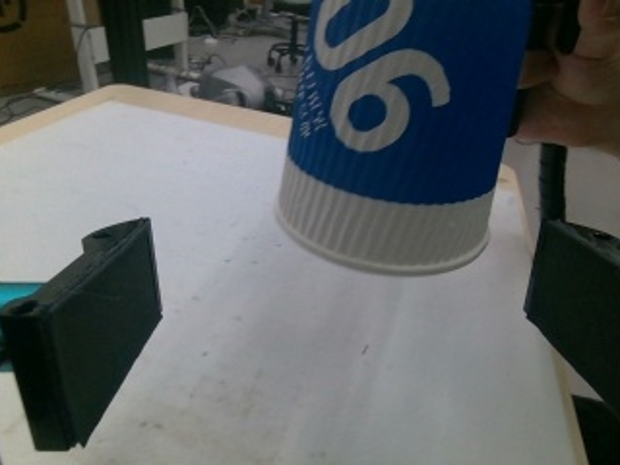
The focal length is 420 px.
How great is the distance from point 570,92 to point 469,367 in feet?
0.522

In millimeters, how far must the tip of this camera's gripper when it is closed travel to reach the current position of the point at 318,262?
201

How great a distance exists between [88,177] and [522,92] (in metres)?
0.351

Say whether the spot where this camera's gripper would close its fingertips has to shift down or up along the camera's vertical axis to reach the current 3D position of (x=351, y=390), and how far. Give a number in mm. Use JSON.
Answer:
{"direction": "down", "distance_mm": 78}

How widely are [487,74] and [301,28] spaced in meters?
3.736

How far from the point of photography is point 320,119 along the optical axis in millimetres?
118

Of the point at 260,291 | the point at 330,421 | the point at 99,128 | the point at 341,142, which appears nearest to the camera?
the point at 341,142

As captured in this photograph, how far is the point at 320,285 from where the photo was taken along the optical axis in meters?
0.293

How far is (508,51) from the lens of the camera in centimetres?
10.7

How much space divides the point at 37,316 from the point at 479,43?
10.8cm

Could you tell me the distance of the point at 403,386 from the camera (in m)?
0.234

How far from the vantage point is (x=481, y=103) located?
0.110 metres

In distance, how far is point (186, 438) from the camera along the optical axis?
197 mm

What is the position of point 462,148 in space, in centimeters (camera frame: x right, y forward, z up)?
(4.1, 11.3, 2.3)

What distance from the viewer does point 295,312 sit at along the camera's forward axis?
0.886 feet

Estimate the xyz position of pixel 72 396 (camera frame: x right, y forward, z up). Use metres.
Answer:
(-0.038, 0.067, -0.027)

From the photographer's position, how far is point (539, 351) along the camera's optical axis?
26.5 cm

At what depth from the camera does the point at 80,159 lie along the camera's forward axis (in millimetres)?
404

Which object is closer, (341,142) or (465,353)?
(341,142)

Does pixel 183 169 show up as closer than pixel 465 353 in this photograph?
No

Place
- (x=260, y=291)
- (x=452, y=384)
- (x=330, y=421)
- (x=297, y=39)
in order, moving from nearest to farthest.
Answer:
(x=330, y=421), (x=452, y=384), (x=260, y=291), (x=297, y=39)

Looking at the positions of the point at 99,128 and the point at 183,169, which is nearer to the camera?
the point at 183,169

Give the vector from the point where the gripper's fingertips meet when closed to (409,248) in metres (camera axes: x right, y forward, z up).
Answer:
(0.021, 0.009, 0.003)

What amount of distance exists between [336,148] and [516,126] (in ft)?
0.539

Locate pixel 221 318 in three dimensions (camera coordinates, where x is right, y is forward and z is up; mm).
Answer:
(-55, 260, -53)

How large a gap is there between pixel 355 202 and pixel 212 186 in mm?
287

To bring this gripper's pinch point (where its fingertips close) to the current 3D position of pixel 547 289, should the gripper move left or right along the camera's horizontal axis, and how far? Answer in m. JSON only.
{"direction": "right", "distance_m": 0.043}
